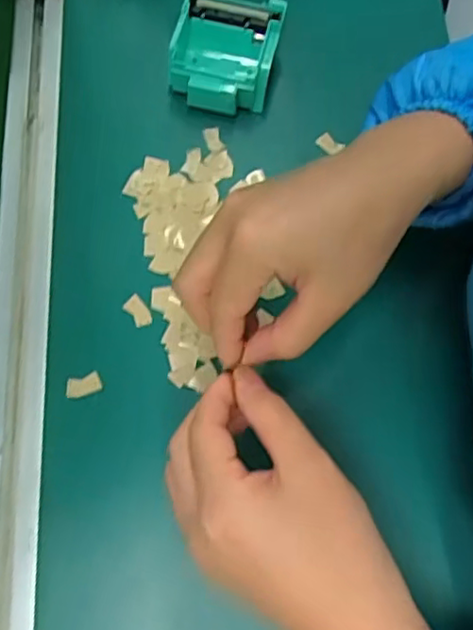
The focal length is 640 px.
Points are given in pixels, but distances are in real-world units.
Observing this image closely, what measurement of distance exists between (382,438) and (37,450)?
21.1 centimetres

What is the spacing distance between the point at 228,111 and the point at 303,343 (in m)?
0.208

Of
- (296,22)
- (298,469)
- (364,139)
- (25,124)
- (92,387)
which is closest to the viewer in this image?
(298,469)

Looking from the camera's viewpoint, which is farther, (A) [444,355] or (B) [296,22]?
(B) [296,22]

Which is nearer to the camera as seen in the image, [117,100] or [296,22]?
[117,100]

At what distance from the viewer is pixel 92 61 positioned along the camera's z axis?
0.452 meters

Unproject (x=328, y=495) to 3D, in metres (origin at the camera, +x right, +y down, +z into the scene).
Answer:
(0.040, 0.077, 0.293)

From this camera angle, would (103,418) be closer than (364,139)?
No

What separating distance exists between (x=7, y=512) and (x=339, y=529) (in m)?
0.200

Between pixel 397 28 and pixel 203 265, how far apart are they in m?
0.388

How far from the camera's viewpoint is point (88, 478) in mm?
415

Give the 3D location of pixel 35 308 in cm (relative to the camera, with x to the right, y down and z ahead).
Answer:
(-12.9, -0.5, 41.4)

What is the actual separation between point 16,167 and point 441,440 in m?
0.334

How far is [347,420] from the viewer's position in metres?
0.421

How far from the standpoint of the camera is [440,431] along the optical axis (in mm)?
413

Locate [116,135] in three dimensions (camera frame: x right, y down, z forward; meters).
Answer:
(-0.086, -0.129, 0.447)

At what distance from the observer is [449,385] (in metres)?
0.417

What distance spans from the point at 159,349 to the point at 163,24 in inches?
9.60

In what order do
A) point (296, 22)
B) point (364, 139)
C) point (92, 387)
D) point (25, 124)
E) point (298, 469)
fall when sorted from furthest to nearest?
point (296, 22), point (25, 124), point (92, 387), point (364, 139), point (298, 469)

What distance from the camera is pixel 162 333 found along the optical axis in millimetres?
414

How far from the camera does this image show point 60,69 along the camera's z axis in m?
0.453

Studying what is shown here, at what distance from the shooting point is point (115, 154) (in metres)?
0.446

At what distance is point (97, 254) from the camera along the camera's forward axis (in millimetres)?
426
